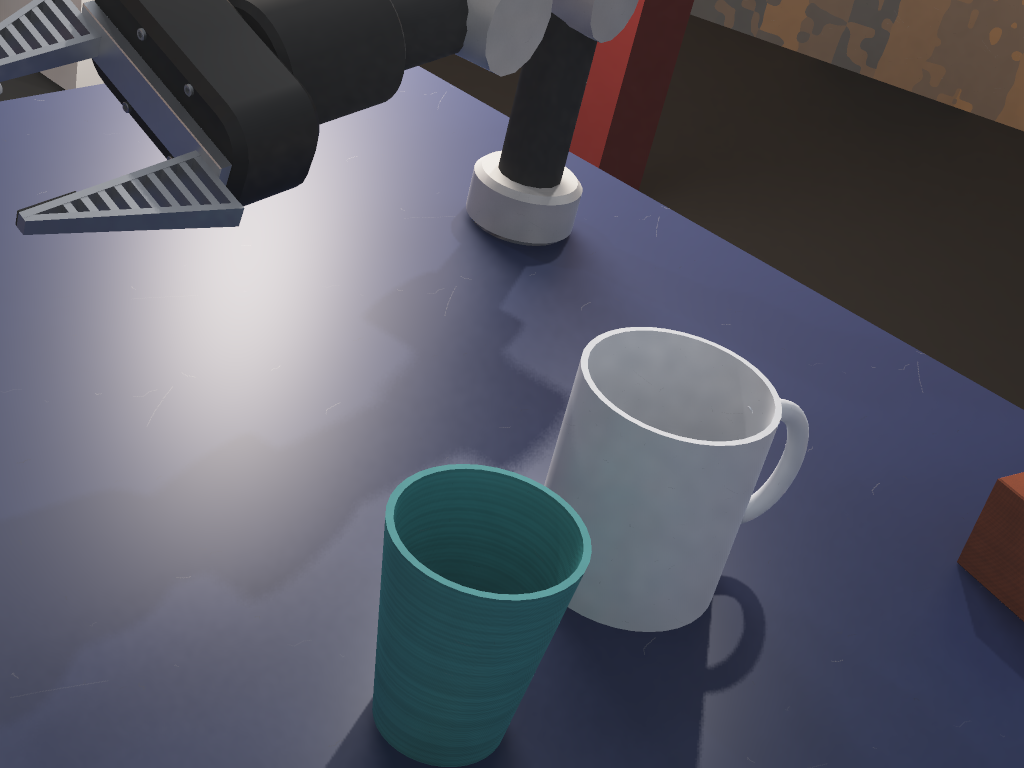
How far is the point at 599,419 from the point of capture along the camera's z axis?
0.626m

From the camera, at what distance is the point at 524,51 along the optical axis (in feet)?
2.449

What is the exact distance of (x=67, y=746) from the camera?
545 millimetres

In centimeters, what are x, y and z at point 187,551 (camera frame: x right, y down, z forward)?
(-13.8, 7.1, 64.5)

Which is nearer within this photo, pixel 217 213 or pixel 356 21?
pixel 217 213

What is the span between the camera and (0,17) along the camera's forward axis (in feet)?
8.090

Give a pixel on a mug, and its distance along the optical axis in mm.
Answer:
[662,480], 621 mm

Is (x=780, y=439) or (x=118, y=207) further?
(x=780, y=439)

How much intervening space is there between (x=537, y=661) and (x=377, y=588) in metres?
0.117

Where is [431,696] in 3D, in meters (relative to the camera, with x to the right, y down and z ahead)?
(-0.029, 0.114, 0.551)

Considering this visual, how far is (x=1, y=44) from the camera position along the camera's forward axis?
24.13 inches

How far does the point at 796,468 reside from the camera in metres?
0.704

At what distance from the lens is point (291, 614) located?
627mm

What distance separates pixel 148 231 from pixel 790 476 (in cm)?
39.3

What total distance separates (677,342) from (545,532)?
146 millimetres

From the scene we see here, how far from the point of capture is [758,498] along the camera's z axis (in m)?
0.711

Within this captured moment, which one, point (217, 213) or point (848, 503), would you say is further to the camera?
point (848, 503)

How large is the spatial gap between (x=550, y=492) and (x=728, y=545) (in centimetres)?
12.4
